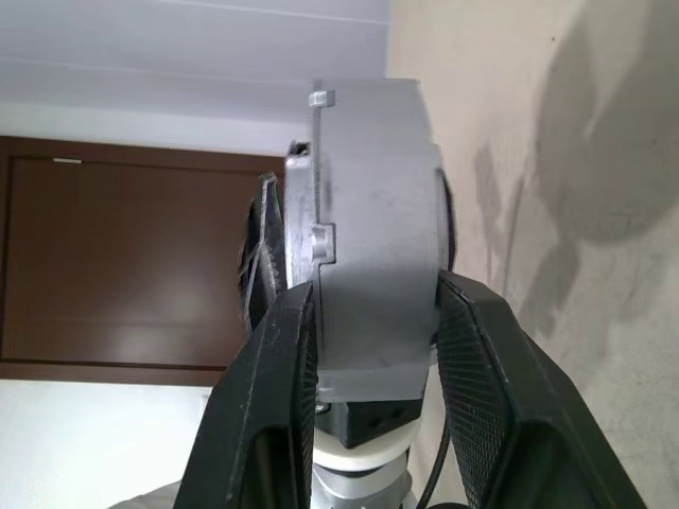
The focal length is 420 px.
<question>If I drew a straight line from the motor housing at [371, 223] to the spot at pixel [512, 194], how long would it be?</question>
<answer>169 millimetres or so.</answer>
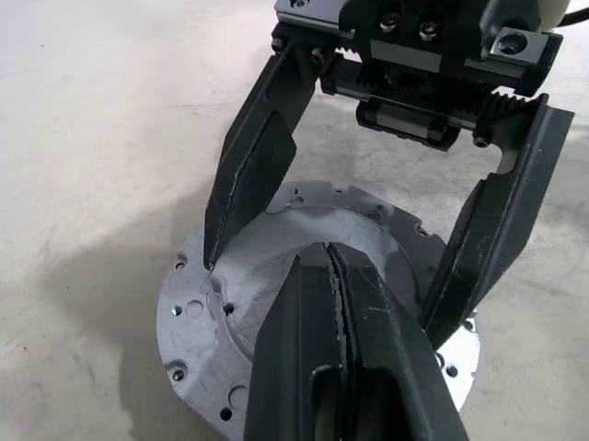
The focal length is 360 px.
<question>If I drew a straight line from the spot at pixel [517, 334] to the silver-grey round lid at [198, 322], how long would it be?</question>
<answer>111 millimetres or so.</answer>
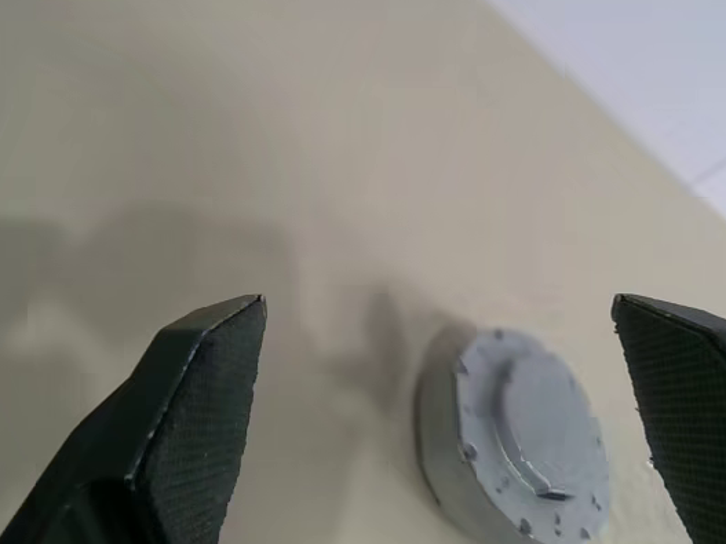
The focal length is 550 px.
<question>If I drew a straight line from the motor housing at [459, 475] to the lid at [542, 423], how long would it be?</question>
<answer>37 millimetres or so.</answer>
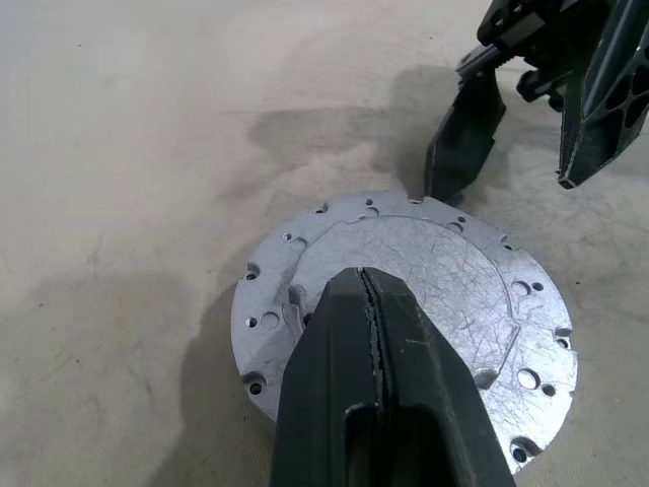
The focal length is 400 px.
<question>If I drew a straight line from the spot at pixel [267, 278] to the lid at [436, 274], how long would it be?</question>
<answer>47 millimetres or so.</answer>
